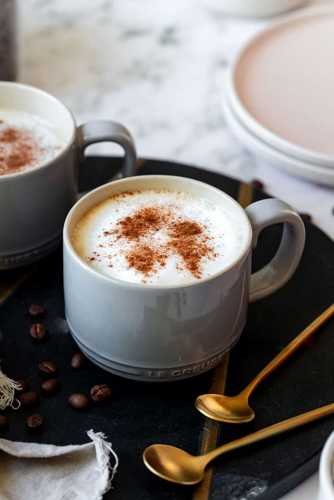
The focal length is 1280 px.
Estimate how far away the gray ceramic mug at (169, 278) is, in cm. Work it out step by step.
Edges: (62, 252), (303, 252)
Actual span: about 12.3 cm
Span in the image = 303 - 62 = 241 px
Distance = focal length * actual span / span in the image = 1280 * 12.3 / 241 = 65.3 cm
